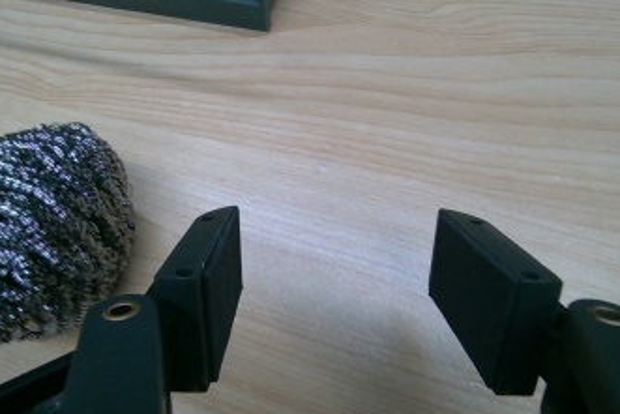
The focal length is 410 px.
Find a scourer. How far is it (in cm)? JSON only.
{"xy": [21, 229], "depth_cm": 9.4}
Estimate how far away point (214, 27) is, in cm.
19.7
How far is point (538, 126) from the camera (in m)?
0.153
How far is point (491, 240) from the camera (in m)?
0.084
